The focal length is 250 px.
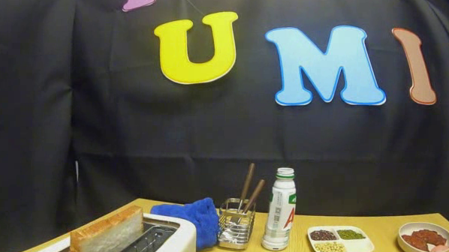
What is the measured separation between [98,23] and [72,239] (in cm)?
112.7

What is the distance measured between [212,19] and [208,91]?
31.3 cm

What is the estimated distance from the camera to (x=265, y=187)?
29.32 inches

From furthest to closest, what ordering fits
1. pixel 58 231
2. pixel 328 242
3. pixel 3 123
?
pixel 58 231
pixel 3 123
pixel 328 242

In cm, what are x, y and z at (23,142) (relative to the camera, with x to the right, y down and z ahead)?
(-76.8, 4.4, 71.9)

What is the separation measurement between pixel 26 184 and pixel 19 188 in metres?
0.040

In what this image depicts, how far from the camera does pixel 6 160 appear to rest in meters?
0.638

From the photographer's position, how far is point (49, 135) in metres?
0.846

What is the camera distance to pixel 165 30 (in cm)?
86.5

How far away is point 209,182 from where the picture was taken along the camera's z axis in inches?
31.15

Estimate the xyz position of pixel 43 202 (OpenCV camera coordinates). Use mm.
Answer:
(-746, 354, 779)

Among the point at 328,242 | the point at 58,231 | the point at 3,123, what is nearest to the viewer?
the point at 328,242

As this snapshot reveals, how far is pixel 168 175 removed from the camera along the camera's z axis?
827mm

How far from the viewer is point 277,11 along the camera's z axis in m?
0.767

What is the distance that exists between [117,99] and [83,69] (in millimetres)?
276

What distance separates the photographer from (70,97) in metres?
0.967

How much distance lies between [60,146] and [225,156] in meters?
0.722

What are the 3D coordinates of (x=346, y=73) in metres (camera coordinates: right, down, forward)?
(0.397, -0.202, 0.695)

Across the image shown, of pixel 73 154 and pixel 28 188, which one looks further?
pixel 73 154

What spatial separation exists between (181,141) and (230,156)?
18.0 centimetres

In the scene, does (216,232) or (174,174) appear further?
(174,174)

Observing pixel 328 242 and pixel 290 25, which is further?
pixel 290 25

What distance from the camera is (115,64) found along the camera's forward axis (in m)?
0.909
